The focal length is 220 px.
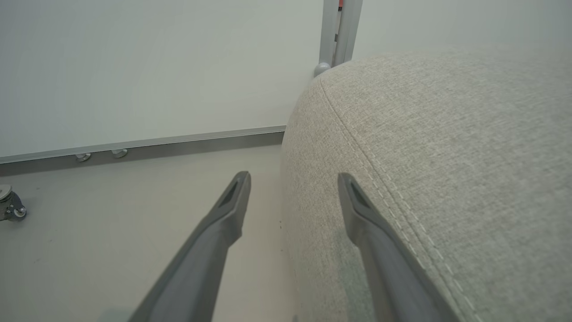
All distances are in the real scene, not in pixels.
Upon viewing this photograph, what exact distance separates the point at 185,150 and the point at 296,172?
0.520 meters

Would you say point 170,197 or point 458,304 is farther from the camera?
point 170,197

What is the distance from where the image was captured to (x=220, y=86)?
1.565 ft

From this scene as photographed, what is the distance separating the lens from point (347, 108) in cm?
18.5

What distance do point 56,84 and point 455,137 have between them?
0.648m

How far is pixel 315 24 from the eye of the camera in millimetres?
426

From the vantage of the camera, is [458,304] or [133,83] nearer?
[458,304]

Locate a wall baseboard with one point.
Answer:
(134, 147)

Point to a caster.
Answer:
(9, 206)

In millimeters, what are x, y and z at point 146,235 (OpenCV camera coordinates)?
(-303, 125, 474)

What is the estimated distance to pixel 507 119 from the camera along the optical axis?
126 millimetres

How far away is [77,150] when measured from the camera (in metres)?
0.532

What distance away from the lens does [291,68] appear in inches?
18.61

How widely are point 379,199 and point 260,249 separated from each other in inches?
13.76

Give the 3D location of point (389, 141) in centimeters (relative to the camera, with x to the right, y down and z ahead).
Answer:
(6.7, -2.4, 14.4)

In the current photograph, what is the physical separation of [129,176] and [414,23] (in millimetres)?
773

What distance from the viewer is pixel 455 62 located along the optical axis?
183 mm

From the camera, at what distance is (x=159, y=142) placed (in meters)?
0.542

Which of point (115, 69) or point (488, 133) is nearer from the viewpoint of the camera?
point (488, 133)
